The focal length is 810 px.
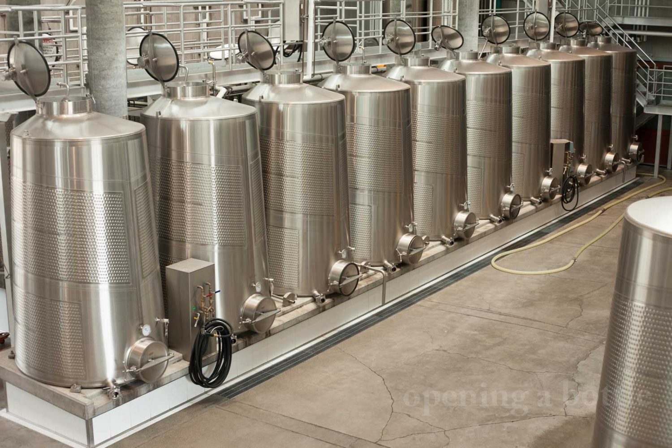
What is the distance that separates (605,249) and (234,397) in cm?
545

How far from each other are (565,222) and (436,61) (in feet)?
10.6

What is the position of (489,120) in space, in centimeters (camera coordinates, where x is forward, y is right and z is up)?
(932, 177, 120)

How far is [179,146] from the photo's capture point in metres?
5.87

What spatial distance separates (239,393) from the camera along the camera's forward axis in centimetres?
599

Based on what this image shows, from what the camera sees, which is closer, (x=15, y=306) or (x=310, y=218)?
(x=15, y=306)

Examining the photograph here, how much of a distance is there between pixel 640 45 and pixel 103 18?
12335 millimetres

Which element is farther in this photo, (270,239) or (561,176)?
(561,176)

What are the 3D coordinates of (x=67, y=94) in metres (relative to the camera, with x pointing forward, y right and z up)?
(5.38, -1.79, 0.86)

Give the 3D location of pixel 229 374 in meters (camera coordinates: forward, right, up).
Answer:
(6.20, -0.82, -1.15)

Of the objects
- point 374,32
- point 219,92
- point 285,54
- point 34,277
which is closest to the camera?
point 34,277

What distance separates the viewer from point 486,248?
9.46 metres

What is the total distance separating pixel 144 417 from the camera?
18.0 feet

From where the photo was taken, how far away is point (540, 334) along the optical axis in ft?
23.2

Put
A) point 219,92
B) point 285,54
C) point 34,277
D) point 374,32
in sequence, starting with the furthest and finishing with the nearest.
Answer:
1. point 374,32
2. point 285,54
3. point 219,92
4. point 34,277

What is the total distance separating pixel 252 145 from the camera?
6.17 metres

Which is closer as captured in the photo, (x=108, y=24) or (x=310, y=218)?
(x=108, y=24)

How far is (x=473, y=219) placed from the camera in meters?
8.78

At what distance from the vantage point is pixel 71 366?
5.20m

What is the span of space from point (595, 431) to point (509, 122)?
232 inches

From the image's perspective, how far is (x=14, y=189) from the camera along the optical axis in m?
5.20

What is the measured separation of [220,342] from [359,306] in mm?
1962

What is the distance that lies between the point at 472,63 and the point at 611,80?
12.6ft
